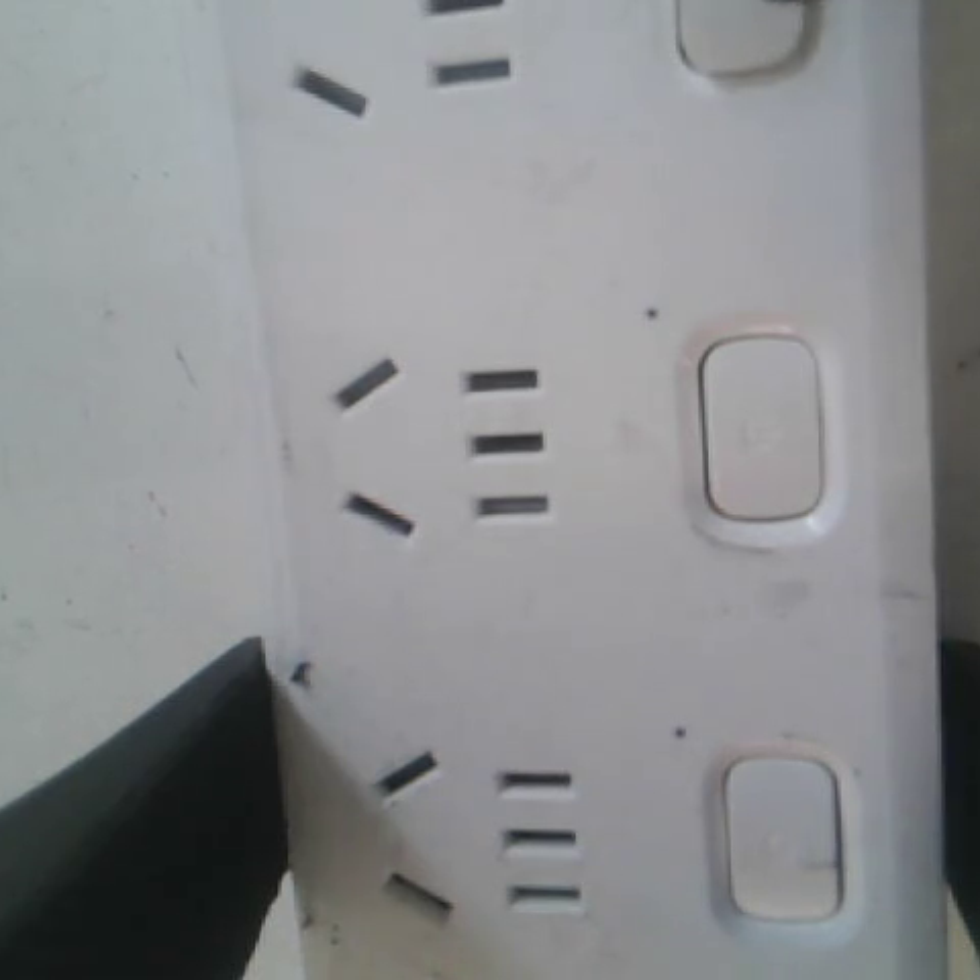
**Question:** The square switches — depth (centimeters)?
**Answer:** approx. 9cm

